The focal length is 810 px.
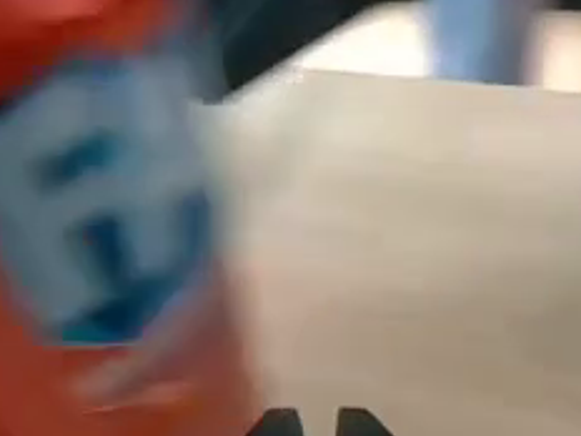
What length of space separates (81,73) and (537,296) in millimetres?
129

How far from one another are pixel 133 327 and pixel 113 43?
0.04 meters

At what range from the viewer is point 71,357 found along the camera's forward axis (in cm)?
10.8

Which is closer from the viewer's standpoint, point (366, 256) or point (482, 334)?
point (482, 334)

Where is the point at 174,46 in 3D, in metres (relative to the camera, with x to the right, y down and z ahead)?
(-0.014, -0.021, 0.101)

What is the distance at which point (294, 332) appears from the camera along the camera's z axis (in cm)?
18.6

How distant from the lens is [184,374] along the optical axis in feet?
0.40

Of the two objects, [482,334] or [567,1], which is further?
[567,1]

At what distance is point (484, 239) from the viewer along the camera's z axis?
203 millimetres

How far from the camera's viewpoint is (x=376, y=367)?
0.18 metres

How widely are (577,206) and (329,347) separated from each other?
0.07 metres

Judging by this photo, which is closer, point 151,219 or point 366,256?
point 151,219

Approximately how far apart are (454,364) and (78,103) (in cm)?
11.0

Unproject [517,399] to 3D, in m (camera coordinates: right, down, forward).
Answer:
(0.046, 0.037, 0.166)

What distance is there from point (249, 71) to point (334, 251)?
0.192ft

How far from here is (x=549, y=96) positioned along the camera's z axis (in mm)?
246

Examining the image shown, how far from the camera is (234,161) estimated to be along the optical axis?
0.783 ft

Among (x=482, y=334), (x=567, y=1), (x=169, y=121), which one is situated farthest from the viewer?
(x=567, y=1)

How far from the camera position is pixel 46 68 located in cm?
8.8

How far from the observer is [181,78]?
10.4cm

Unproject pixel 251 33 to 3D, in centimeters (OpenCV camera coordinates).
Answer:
(-0.8, -3.4, 15.8)

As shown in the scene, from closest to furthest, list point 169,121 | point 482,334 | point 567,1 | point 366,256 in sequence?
point 169,121 < point 482,334 < point 366,256 < point 567,1

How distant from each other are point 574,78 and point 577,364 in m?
0.39
